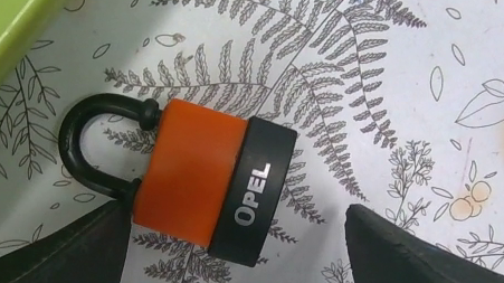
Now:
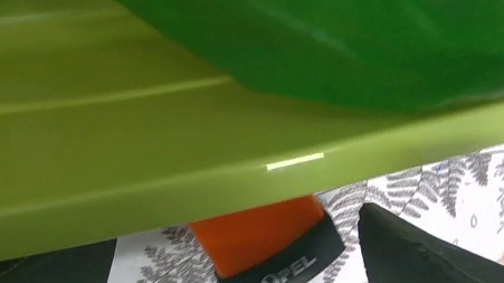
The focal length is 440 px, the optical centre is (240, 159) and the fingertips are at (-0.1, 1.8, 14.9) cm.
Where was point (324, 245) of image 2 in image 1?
[267, 144]
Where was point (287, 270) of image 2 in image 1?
[249, 193]
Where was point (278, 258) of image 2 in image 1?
[234, 186]
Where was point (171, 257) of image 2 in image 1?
[174, 264]
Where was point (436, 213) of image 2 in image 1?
[399, 37]
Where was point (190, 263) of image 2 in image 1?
[195, 257]
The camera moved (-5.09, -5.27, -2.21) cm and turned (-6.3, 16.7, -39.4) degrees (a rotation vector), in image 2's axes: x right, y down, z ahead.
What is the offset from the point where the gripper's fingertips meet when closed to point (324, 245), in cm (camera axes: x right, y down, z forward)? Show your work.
In image 1: (267, 144)
Lens distortion: small
Without the rotation = (267, 144) rotated by (6.3, -16.7, 39.4) degrees = (167, 76)
Parallax in y = 76 - 245 = -169 px
Pixels from centre = 76 - 159 = -83 px
Depth = (focal length · move down - pixels from centre · move ahead) / parallax = (440 · (-5.27) - (-83) · (-2.21)) / (-169) = (-2318.8 - 183.43) / (-169) = -2502.23 / (-169) = 14.8 cm
Right of the camera = (x - centre x) · depth / focal length = (324 - 240) · 14.8 / 440 = 2.8 cm
Down from the camera = (y - centre y) · depth / focal length = (245 - 159) · 14.8 / 440 = 2.9 cm
Offset = (right, down, depth) - fingertips = (2.8, 2.9, 14.8) - (-0.1, 1.8, 14.9) = (2.9, 1.1, -0.1) cm
Between the fingers? maybe
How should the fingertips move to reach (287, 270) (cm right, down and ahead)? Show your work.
In image 1: (249, 193)
Lens distortion: small
Without the rotation = (249, 193) rotated by (6.3, -16.7, 39.4) degrees = (120, 102)
Parallax in y = 102 - 270 = -168 px
Pixels from centre = 102 - 159 = -57 px
Depth = (focal length · move down - pixels from centre · move ahead) / parallax = (440 · (-5.27) - (-57) · (-2.21)) / (-168) = (-2318.8 - 125.97) / (-168) = -2444.77 / (-168) = 14.6 cm
Right of the camera = (x - centre x) · depth / focal length = (287 - 240) · 14.6 / 440 = 1.6 cm
Down from the camera = (y - centre y) · depth / focal length = (270 - 159) · 14.6 / 440 = 3.7 cm
Offset = (right, down, depth) - fingertips = (1.6, 3.7, 14.6) - (-0.1, 1.8, 14.9) = (1.7, 1.9, -0.3) cm
Between the fingers? yes
